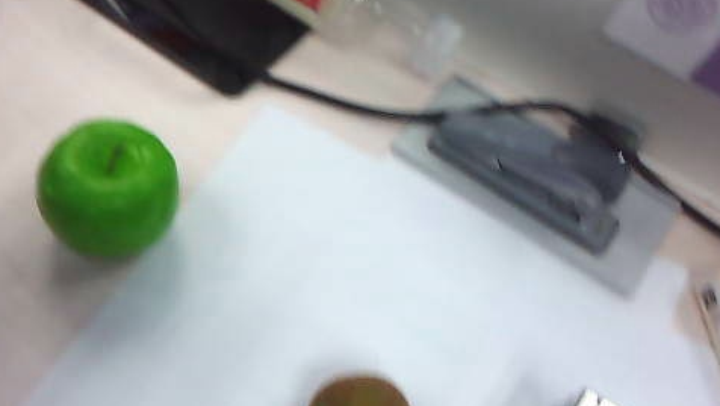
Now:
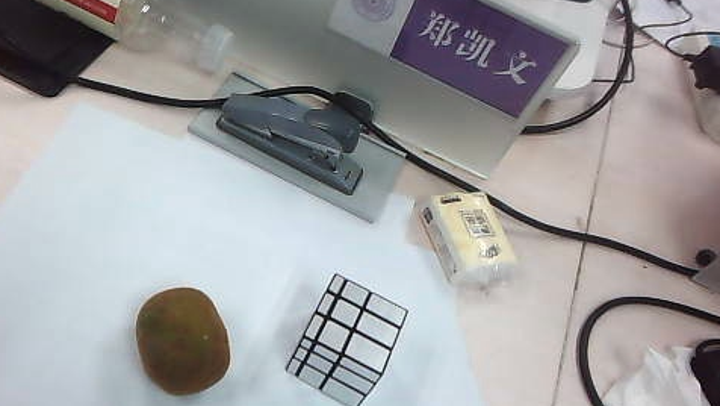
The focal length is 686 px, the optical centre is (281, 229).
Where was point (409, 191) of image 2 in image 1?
[681, 256]
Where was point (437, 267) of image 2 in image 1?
[715, 372]
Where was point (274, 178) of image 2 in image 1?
[496, 222]
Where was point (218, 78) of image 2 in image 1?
[435, 82]
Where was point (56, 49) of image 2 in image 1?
[244, 38]
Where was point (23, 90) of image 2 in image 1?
[202, 86]
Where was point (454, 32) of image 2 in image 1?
out of view
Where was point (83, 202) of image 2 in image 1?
[258, 234]
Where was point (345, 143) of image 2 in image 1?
[607, 192]
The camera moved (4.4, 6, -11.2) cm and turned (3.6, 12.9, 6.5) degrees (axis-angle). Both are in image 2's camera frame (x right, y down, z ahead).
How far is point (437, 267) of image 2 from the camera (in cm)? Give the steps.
Same point in image 1: (715, 372)
Lens distortion: small
Corrected for the turn = (715, 372) rotated by (-3.6, -12.9, -6.5) degrees = (541, 362)
Shift in x = 541 − 437 = 104 px
Pixels from centre = 541 − 281 = 260 px
Depth = (focal length × move right − pixels from centre × move ahead) / shift = (686 × 4.4 − 260 × (-11.2)) / 104 = (3018.4 − (-2912)) / 104 = 5930.4 / 104 = 57.0 cm
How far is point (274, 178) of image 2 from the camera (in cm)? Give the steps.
Same point in image 1: (496, 222)
Lens distortion: small
Corrected for the turn = (496, 222) rotated by (-3.6, -12.9, -6.5) degrees = (336, 250)
Shift in y = 250 − 178 = 72 px
Pixels from centre = 250 − 229 = 21 px
Depth = (focal length × move down − pixels from centre × move ahead) / shift = (686 × 6 − 21 × (-11.2)) / 72 = (4116 − (-235.2)) / 72 = 4351.2 / 72 = 60.4 cm
